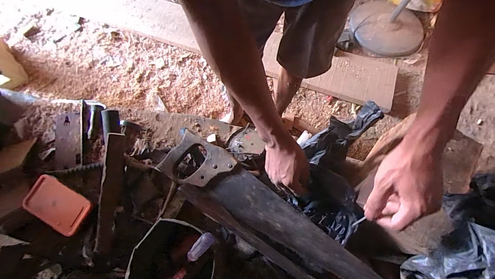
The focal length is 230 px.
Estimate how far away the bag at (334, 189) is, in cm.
45.2
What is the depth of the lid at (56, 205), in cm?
50.8
